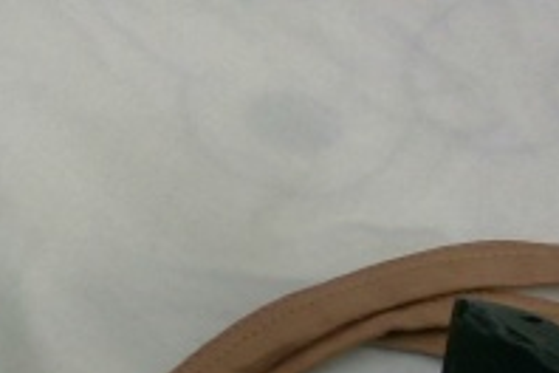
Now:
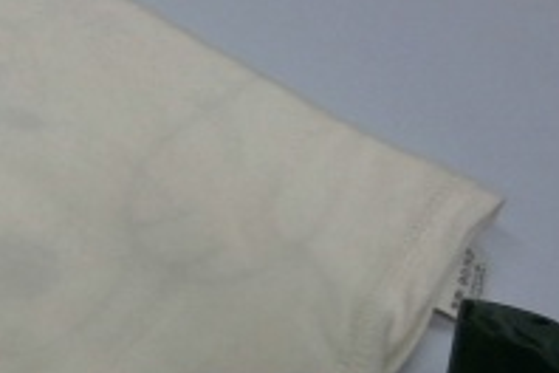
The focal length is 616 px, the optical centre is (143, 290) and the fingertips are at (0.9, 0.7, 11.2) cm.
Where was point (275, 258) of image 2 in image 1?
out of view
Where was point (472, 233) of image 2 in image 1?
out of view
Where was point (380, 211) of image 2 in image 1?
out of view
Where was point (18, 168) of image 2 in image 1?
[293, 31]
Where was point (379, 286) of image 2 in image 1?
out of view
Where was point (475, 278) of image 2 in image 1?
out of view
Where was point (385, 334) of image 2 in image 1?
out of view
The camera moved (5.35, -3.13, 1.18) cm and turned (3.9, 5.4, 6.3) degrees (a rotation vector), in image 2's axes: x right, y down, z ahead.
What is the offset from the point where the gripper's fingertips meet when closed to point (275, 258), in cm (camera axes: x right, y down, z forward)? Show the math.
Match in image 1: out of view, so can't triangulate
Estimated depth ~ 15.5 cm
Right of the camera = (x - centre x) * depth / focal length = (275 - 143) * 15.5 / 616 = 3.3 cm
Down from the camera = (y - centre y) * depth / focal length = (258 - 290) * 15.5 / 616 = -0.8 cm
From the fingertips = (right, down, depth) - fingertips = (3.3, -0.8, 15.5) - (0.9, 0.7, 11.2) = (2.4, -1.5, 4.3) cm
If I closed now, would that point be between the fingertips? no
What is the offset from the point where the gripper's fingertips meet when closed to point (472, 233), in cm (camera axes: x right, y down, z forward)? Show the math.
Match in image 1: out of view, so can't triangulate
Estimated depth ~ 15.5 cm
Right of the camera = (x - centre x) * depth / focal length = (472 - 143) * 15.5 / 616 = 8.3 cm
Down from the camera = (y - centre y) * depth / focal length = (233 - 290) * 15.5 / 616 = -1.4 cm
From the fingertips = (right, down, depth) - fingertips = (8.3, -1.4, 15.5) - (0.9, 0.7, 11.2) = (7.4, -2.1, 4.3) cm
If I closed now, would that point be between the fingertips? no
